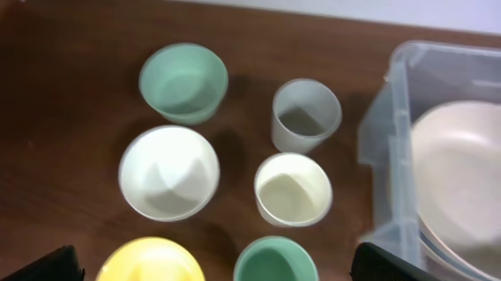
Given the white bowl at (169, 172), is the teal cup at (276, 277) left or right of it in the image?
(A) left
(B) right
Answer: B
In the image, to move the white bowl at (169, 172) to the teal cup at (276, 277), is the direction down or up?
(A) up
(B) down
Answer: B
